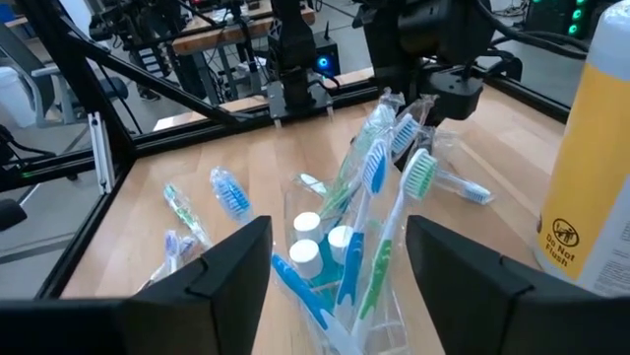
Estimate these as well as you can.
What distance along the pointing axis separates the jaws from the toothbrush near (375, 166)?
Around 7.5 cm to go.

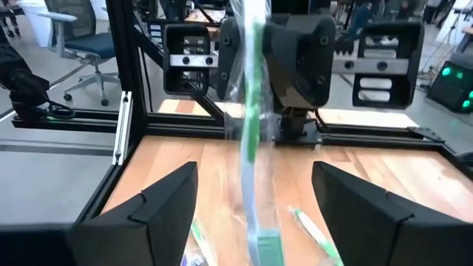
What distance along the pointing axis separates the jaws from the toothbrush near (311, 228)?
Around 19.8 cm to go.

